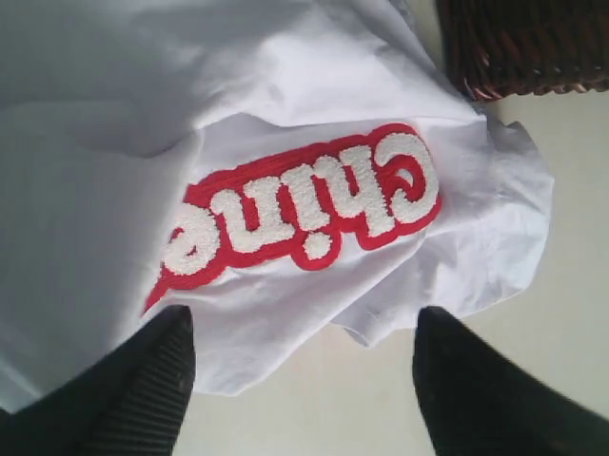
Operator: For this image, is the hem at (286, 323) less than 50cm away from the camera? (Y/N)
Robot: Y
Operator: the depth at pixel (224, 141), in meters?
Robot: roughly 0.292m
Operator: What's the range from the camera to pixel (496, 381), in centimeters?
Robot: roughly 8.2cm
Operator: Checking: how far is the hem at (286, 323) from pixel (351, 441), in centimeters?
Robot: roughly 13.1cm
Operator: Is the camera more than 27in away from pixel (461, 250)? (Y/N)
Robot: N
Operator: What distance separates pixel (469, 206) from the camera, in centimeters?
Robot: roughly 38.3cm
